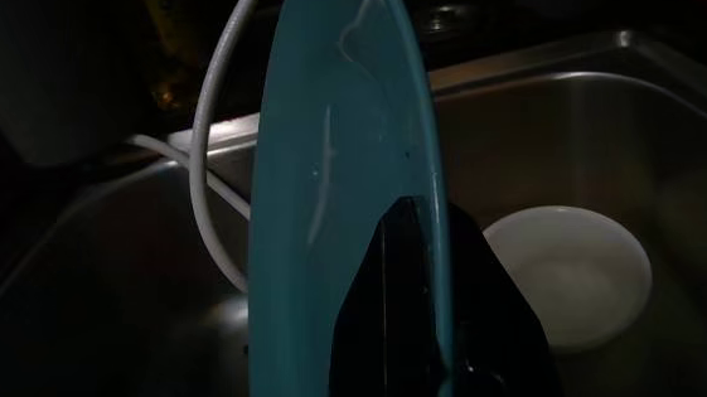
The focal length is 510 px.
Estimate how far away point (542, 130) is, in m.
0.45
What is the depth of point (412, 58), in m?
0.08
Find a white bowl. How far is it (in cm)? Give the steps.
Pixel: (569, 275)
Endpoints: (542, 206), (618, 333)
Apparent span = √((618 − 542)² + (333 − 206)²) = 148 px
Actual span ≈ 12.8 cm
Distance = focal length × actual span / apparent span = 510 × 12.8 / 148 = 44.1 cm
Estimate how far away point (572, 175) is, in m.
0.46
